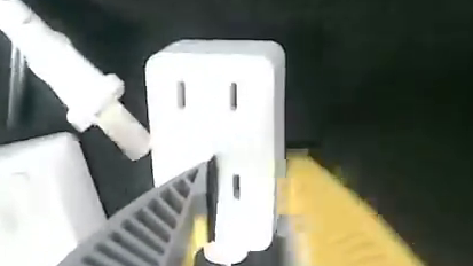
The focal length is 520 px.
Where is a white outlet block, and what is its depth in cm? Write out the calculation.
Pixel: (218, 90)
Opposite edges: (152, 151), (284, 151)
Span in pixels = 284 − 152 = 132 px
True span ≈ 3.7 cm
Depth = focal length × true span / span in pixels = 520 × 3.7 / 132 = 14.6 cm
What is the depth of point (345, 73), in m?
0.14
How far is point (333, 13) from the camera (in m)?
0.14
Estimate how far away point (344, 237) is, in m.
0.10
